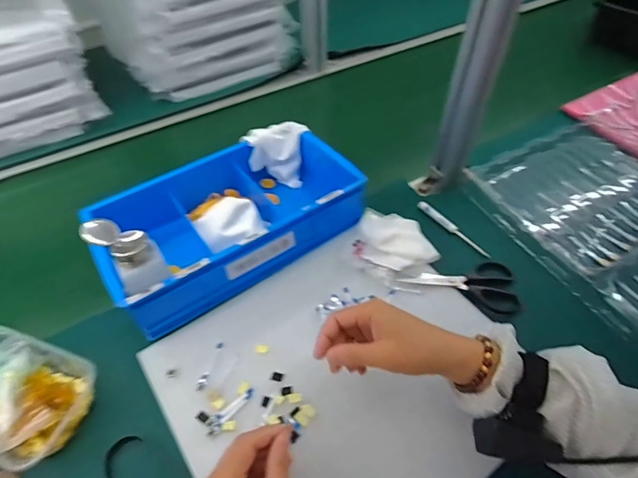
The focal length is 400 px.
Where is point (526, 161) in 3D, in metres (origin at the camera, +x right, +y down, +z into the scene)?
(0.339, -0.127, 0.665)

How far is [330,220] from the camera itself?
1.862 ft

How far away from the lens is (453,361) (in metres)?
0.377

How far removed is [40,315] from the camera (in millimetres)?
800

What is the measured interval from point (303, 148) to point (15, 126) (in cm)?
51.3

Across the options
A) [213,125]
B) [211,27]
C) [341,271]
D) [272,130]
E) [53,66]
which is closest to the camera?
[341,271]

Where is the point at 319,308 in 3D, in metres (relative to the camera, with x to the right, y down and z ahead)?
(0.000, 0.088, 0.513)

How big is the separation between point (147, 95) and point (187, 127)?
0.334 ft

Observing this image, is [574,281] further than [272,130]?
No

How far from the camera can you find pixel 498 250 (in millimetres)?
597

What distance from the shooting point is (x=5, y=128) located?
68.2 centimetres

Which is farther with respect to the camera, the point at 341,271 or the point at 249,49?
the point at 249,49

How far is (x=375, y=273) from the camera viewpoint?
0.540m

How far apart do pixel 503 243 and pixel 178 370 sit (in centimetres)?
47.6

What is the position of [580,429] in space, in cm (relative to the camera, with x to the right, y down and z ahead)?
(22.6, 16.5, 35.3)

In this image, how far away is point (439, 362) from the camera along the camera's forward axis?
379mm

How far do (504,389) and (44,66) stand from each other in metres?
0.871

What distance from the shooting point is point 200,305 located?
0.513 metres

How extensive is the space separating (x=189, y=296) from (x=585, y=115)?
29.56 inches

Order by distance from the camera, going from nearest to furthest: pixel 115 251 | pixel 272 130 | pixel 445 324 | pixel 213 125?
pixel 115 251 → pixel 445 324 → pixel 272 130 → pixel 213 125

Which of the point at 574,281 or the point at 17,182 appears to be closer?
the point at 574,281

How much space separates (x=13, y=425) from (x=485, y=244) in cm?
63.1

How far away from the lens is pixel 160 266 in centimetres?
45.4
